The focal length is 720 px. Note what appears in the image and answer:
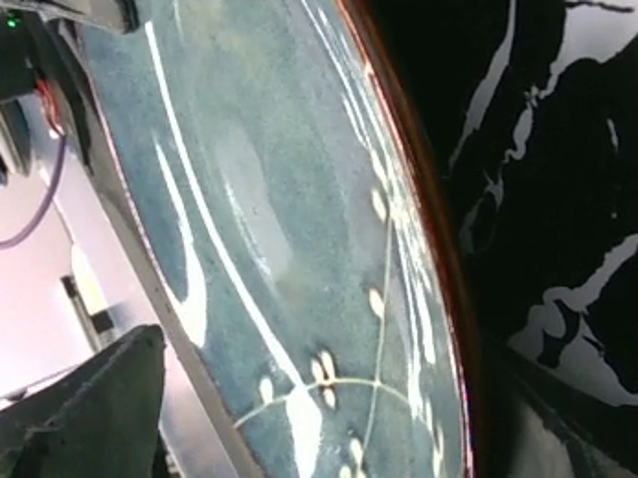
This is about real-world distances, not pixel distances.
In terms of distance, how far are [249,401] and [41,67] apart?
1.237 ft

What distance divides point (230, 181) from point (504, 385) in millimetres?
131

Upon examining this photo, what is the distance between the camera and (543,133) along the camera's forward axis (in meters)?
0.11

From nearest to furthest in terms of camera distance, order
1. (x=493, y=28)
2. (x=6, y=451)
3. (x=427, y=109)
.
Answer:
1. (x=6, y=451)
2. (x=493, y=28)
3. (x=427, y=109)

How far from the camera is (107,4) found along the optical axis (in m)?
0.22

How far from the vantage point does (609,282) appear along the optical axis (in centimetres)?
10.9

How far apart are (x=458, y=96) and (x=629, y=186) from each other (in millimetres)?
37

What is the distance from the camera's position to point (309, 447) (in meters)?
0.22

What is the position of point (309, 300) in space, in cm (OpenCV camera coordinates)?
(-0.3, 1.8, 20.6)

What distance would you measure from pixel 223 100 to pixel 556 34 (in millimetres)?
122

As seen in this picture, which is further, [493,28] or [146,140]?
[146,140]

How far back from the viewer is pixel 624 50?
0.09 metres

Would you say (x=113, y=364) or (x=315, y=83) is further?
(x=315, y=83)

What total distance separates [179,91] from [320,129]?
7.7 centimetres

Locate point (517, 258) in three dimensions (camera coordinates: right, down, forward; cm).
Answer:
(3.5, 0.3, 12.7)

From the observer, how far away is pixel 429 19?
0.12 m

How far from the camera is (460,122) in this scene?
128 millimetres

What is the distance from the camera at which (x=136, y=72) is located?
23.9cm

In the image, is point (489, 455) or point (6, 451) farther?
point (489, 455)

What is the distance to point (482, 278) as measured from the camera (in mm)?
139

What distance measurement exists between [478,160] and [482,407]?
0.139ft

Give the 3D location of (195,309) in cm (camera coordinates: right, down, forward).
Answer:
(-4.7, 2.7, 27.2)

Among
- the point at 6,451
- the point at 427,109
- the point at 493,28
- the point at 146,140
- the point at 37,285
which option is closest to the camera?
the point at 6,451
